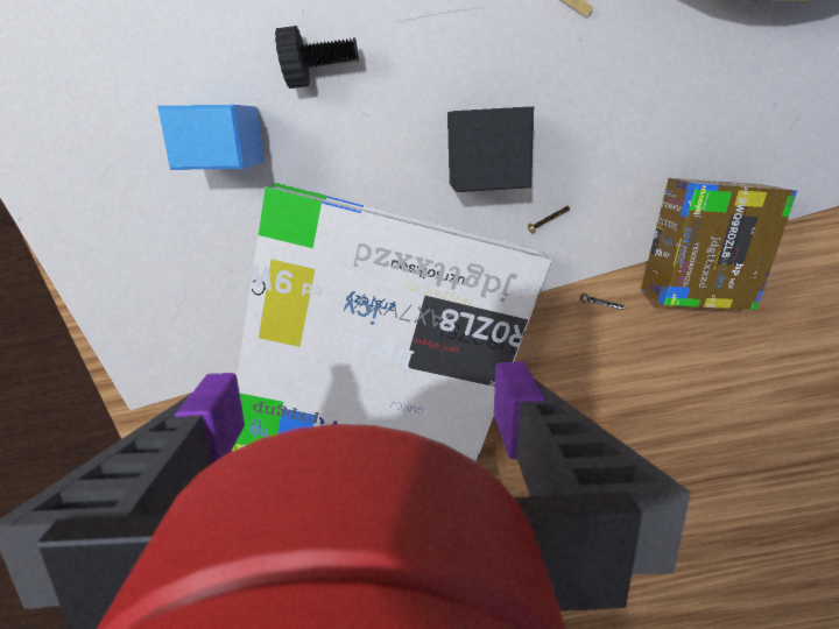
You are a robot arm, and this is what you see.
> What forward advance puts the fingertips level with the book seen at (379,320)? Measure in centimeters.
11.7
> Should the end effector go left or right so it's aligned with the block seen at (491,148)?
right
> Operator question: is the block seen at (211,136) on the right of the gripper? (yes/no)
No.
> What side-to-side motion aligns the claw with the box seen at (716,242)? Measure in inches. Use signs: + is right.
6.5
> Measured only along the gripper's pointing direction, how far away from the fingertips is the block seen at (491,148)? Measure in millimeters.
99
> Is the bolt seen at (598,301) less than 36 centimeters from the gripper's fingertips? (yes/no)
Yes.
